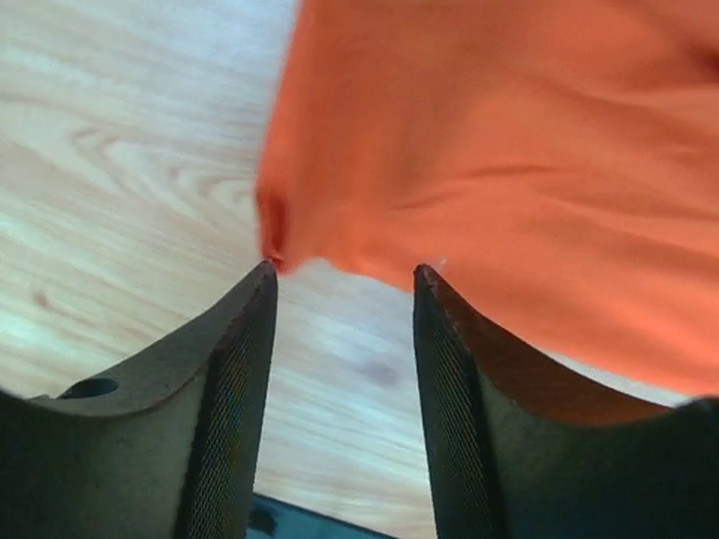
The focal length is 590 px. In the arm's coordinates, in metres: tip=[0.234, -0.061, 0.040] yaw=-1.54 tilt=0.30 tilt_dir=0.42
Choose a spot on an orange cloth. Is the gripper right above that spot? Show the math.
Orange cloth: pixel (550, 87)
Going straight down, the gripper lands at: (357, 209)
Offset right in the picture ≈ 0.048 m
Offset up in the picture ≈ 0.042 m
Picture right, in the arm's axes = (cos(yaw), sin(yaw)) = (cos(-1.54), sin(-1.54)) = (0.031, -1.000)
Picture up, in the arm's axes = (-sin(yaw), cos(yaw)) = (1.000, 0.031)
Move = offset right × picture right + offset up × picture up = 0.048 × (0.031, -1.000) + 0.042 × (1.000, 0.031) = (0.043, -0.047) m
New position = tip + move = (0.234, -0.061) + (0.043, -0.047) = (0.277, -0.108) m
Distance to move = √(0.043² + (-0.047)²) = 0.064 m
Lined up (within 0.02 m)? 0.064 ≥ 0.02, so no
